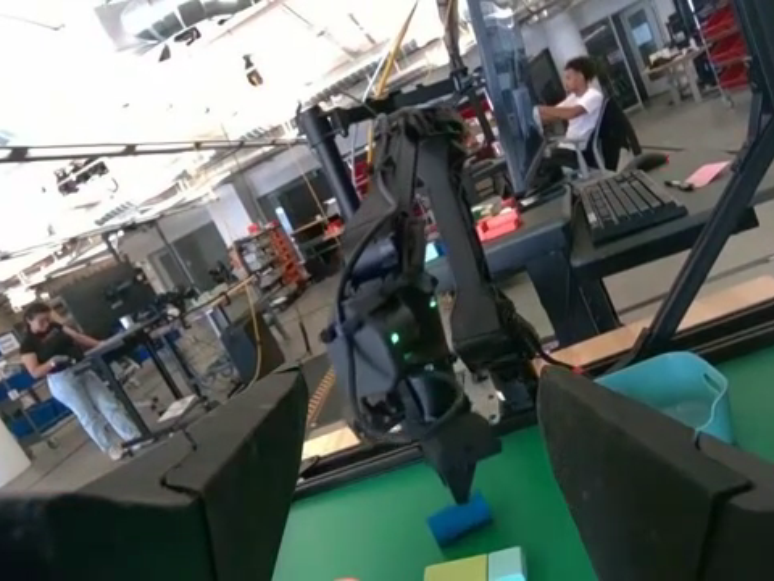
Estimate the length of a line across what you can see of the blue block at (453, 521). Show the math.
Physical span ≈ 5.9 cm
Edge pixels: (433, 532), (486, 505)
Span in pixels = √((486 − 433)² + (532 − 505)²) = 59 px
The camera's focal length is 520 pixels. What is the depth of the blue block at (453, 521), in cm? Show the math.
Distance = focal length × physical span ÷ span in pixels = 520 × 5.9 ÷ 59 = 52.0 cm
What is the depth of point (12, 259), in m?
4.830
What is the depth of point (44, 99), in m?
3.800
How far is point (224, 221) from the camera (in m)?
5.301
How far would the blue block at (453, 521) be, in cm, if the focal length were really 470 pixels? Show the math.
Distance = focal length × physical span ÷ span in pixels = 470 × 5.9 ÷ 59 = 47.0 cm
